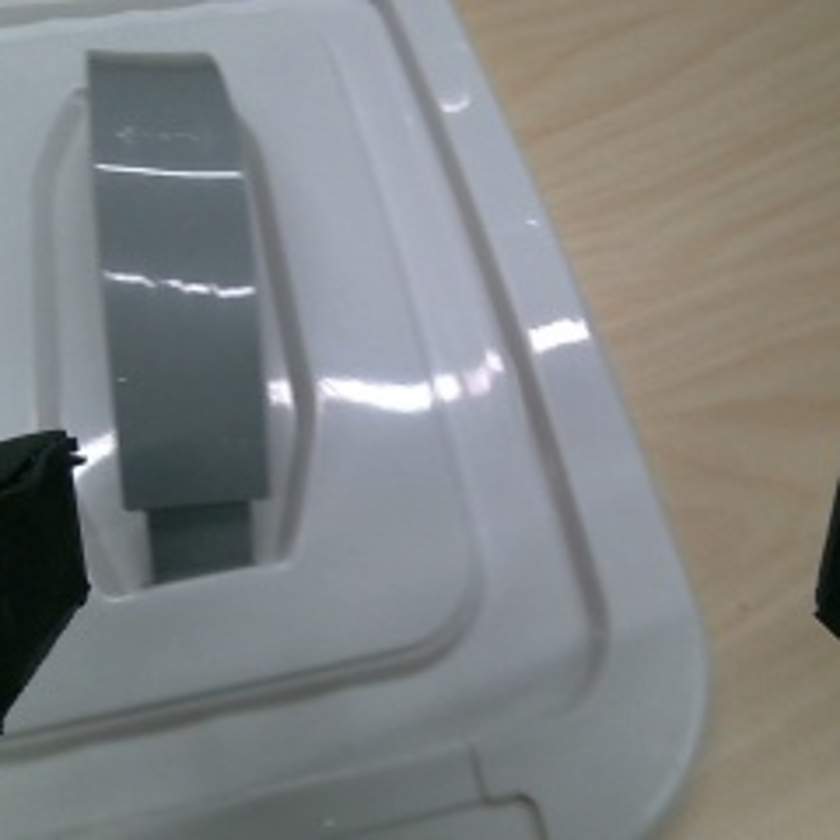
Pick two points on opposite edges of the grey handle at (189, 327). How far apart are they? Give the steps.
Physical size ≈ 9.6 cm
Edges: (164, 57), (213, 570)
Size in the image = √((213 - 164)² + (570 - 57)²) = 515 px
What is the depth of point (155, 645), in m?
0.137
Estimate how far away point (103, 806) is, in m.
0.127
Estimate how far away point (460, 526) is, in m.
0.145
